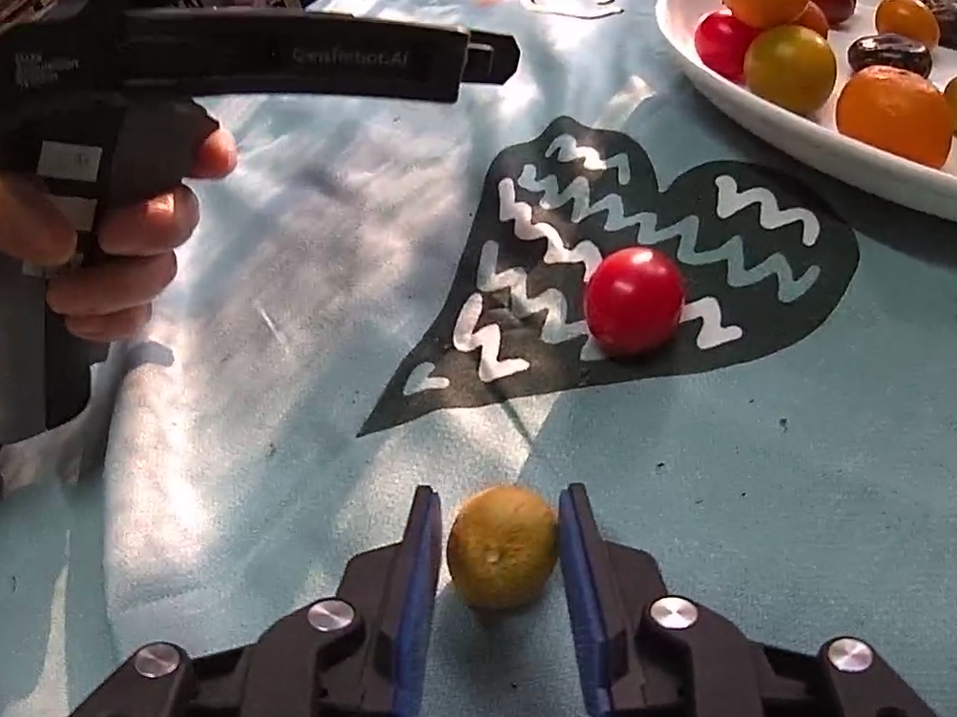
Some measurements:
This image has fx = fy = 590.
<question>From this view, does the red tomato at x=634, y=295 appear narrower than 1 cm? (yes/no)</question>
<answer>No</answer>
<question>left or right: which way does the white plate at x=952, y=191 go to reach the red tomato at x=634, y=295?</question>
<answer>Left</answer>
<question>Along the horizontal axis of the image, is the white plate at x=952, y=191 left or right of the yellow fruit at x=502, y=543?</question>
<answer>Right</answer>
